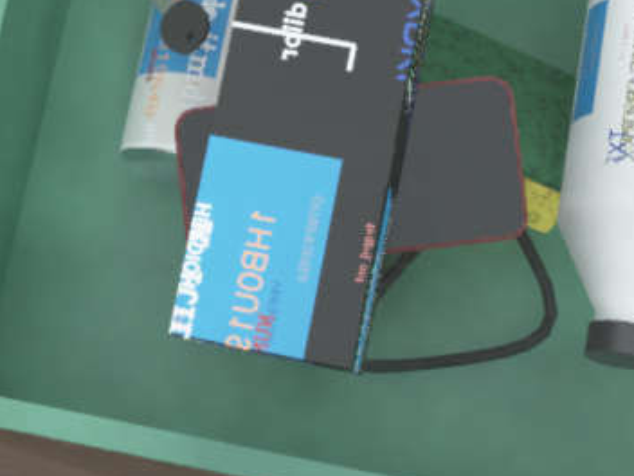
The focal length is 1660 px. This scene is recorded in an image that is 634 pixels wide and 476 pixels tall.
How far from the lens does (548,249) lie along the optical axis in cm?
79.5

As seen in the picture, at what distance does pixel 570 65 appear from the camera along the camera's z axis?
80.9 centimetres

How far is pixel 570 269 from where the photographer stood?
793mm

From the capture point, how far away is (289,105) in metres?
0.557

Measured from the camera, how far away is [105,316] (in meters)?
0.793

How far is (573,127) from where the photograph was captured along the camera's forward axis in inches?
27.95

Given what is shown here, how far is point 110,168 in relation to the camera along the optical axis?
2.639 ft

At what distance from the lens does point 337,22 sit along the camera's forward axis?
22.01 inches
